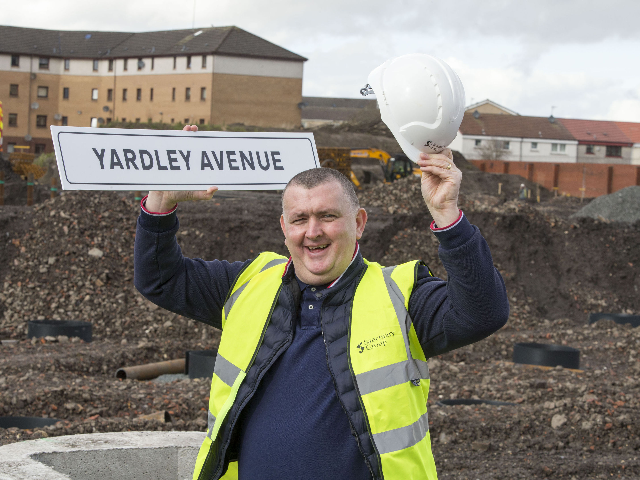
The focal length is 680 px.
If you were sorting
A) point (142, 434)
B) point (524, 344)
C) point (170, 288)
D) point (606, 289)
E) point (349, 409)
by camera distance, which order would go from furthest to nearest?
1. point (606, 289)
2. point (524, 344)
3. point (142, 434)
4. point (170, 288)
5. point (349, 409)

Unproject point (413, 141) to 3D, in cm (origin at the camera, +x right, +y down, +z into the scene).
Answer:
(32, -34, 234)

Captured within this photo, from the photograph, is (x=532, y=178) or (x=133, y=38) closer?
(x=532, y=178)

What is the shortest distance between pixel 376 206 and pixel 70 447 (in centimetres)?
1475

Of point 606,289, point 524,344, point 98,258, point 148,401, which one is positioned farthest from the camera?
point 606,289

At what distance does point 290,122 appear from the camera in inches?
2269

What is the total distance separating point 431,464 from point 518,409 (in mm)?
5299

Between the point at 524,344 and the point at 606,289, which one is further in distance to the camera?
the point at 606,289

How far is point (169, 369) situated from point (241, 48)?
5229 centimetres

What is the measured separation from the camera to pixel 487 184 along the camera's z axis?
37948 millimetres

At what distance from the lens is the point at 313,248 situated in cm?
241

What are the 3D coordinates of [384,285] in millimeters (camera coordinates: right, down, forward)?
(229, 160, 2415)

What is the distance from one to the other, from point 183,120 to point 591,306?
153 feet

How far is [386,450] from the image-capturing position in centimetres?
217

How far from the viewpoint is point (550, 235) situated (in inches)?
675

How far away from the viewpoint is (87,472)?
372cm

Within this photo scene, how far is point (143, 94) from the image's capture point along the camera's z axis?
60.5 metres

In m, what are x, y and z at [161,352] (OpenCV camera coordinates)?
(-2.42, 1.72, 10.29)

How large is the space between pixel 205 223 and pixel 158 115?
4674 centimetres

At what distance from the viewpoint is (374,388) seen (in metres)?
2.22

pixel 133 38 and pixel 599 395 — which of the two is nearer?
pixel 599 395

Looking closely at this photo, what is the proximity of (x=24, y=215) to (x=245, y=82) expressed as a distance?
148ft

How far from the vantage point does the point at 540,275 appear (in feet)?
52.5
